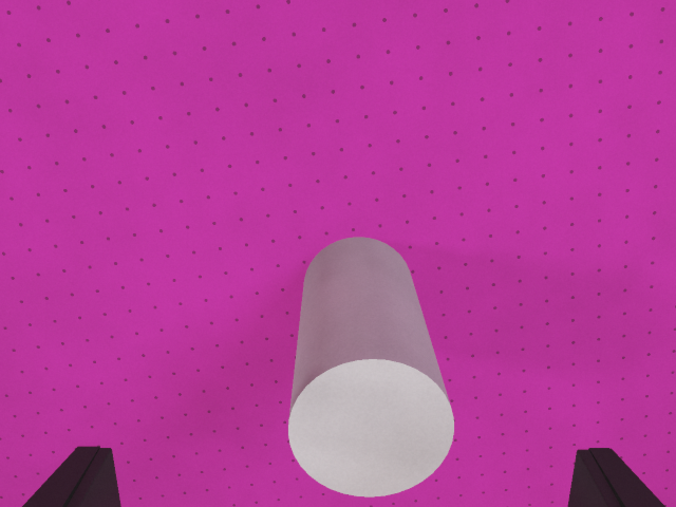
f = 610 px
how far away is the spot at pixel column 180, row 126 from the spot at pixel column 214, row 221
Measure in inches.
1.4 in

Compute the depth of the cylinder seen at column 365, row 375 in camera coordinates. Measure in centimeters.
14.7 cm

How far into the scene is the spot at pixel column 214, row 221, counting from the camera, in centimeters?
22.4 cm

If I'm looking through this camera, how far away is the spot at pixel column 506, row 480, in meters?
0.268 m

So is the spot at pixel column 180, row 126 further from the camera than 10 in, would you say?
nope

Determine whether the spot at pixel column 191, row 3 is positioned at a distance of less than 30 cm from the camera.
yep

